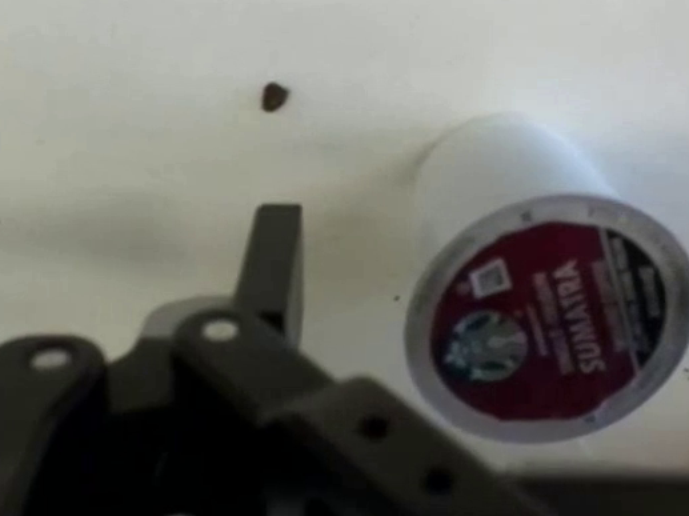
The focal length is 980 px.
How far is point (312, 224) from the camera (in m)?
0.202
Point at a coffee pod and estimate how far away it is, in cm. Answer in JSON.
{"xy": [551, 318], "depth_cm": 16.2}
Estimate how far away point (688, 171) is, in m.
0.202
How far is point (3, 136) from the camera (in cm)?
18.8
